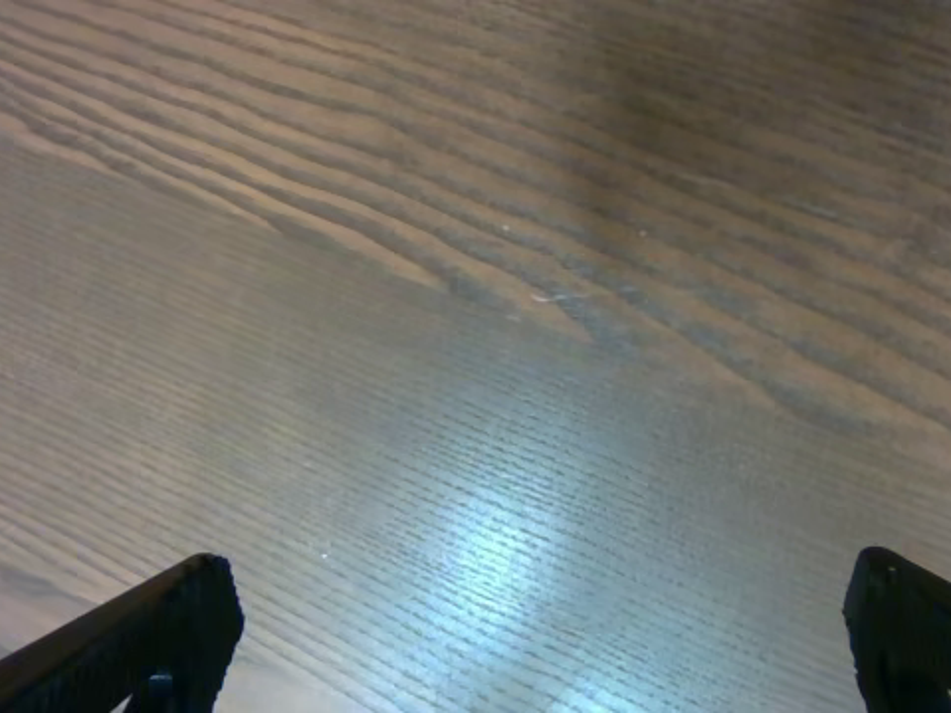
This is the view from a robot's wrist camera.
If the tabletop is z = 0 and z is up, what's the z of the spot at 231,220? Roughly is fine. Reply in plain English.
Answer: Measured up from the tabletop, the spot at 231,220 is at 0 cm.
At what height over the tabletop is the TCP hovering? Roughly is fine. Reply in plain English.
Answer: The tool tip's height over the tabletop is 15 cm.
